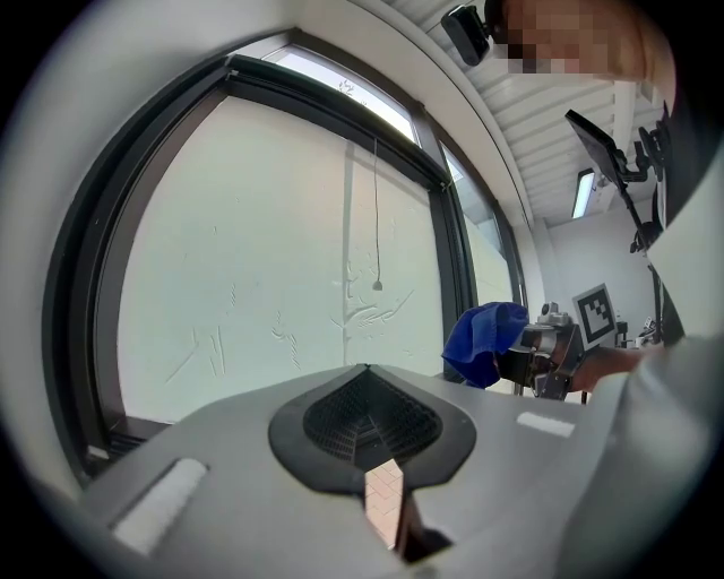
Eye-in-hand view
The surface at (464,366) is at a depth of 197 mm.
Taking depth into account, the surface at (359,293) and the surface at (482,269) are 1016 mm apart.
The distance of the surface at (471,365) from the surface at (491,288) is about 1162 mm.
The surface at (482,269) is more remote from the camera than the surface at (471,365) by 795 mm.
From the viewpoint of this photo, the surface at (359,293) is 381 mm away.
